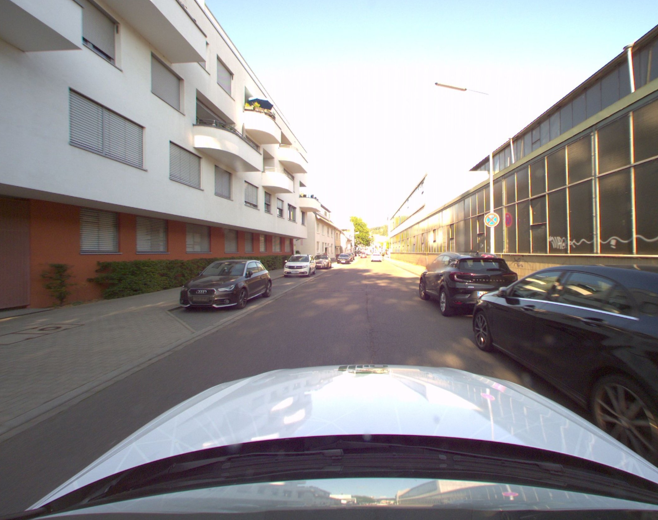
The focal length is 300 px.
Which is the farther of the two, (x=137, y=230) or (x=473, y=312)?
(x=137, y=230)

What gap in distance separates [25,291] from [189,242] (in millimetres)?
7711

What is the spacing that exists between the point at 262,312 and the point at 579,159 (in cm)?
948

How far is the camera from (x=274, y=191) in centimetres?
2433

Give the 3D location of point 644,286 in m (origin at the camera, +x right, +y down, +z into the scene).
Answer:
(2.38, 0.20, 2.08)

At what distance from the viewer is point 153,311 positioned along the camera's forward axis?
8.77 m

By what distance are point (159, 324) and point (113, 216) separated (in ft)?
23.6

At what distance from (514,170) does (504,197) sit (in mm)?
1213

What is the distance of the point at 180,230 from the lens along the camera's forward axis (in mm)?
16024

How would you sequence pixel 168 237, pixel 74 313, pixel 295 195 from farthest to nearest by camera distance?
pixel 295 195 → pixel 168 237 → pixel 74 313

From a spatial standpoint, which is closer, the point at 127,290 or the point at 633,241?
the point at 633,241

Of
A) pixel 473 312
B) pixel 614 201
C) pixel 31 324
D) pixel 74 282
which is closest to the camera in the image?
pixel 473 312

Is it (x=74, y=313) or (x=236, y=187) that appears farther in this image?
(x=236, y=187)

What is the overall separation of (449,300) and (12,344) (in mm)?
8446

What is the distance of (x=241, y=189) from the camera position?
1920 cm

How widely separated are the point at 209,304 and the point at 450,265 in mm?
6453

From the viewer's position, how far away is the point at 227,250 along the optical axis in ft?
68.4

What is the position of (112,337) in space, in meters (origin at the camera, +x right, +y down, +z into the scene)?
(-4.13, 1.47, 6.39)

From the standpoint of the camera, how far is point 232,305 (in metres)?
8.87

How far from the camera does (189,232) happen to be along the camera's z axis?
667 inches

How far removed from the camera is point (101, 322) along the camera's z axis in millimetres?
7754

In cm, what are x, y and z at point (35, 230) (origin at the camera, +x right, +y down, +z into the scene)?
(-838, -87, 967)

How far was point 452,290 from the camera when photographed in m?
6.96
